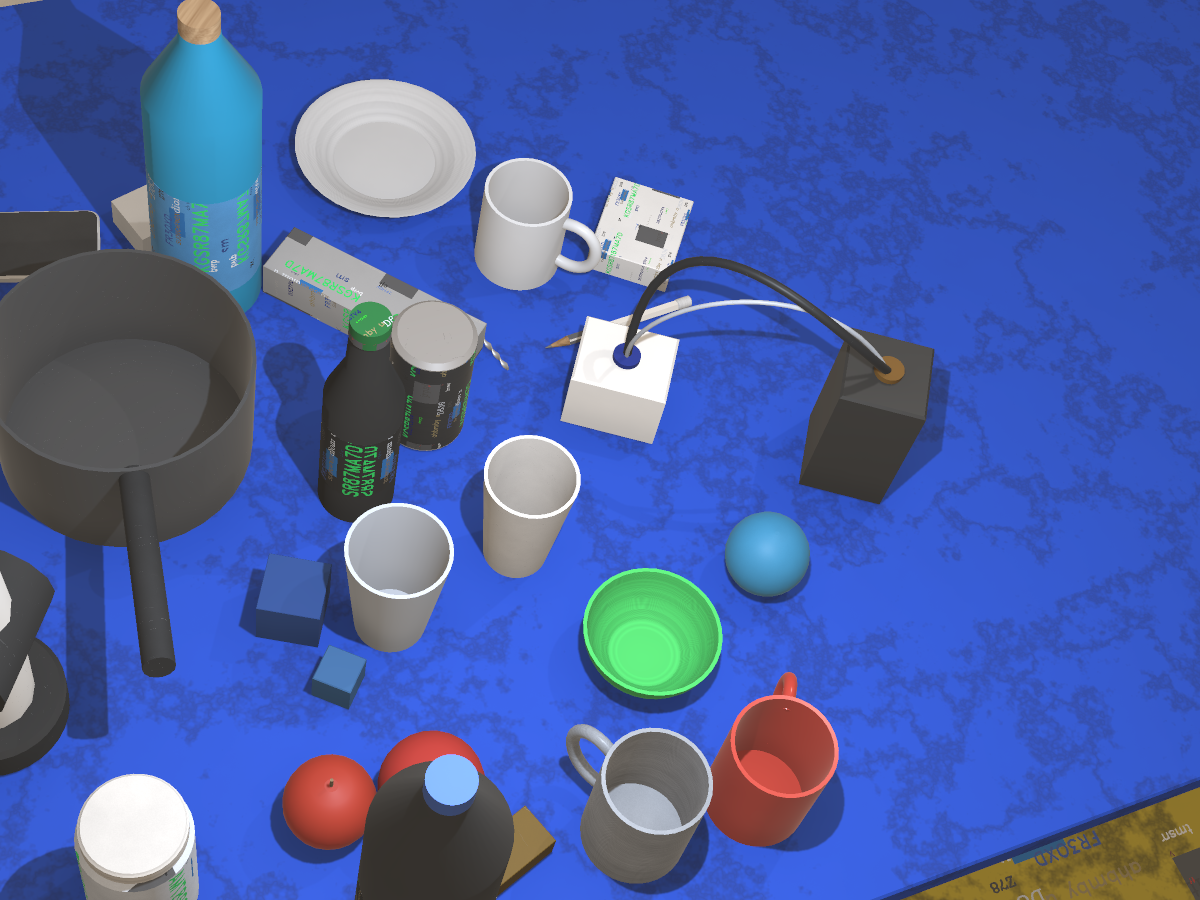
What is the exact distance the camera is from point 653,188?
169.4 centimetres

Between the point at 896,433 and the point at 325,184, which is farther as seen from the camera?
the point at 325,184

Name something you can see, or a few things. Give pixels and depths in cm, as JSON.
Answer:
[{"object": "bottle", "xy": [361, 419], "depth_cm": 134.3}, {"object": "block", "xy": [338, 677], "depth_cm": 135.9}]

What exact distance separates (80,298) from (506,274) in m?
0.354

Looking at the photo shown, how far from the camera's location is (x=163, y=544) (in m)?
1.428

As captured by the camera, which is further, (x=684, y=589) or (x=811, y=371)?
(x=811, y=371)

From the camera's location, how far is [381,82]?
66.22 inches

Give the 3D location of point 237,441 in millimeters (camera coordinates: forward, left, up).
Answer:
(1400, 272, 6)

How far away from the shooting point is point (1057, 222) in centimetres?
174.9

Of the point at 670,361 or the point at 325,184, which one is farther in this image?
the point at 325,184

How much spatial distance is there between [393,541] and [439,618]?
8.3 cm

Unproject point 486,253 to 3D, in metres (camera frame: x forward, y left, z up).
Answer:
(1.588, 0.097, 0.167)

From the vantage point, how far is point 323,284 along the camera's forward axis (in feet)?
5.034

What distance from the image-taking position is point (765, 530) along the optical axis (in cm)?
144.1

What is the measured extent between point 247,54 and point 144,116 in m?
0.359

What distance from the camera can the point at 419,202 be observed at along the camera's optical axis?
1627 millimetres

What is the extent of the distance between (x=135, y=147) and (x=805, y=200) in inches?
23.67

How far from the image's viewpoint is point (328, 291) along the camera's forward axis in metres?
1.531
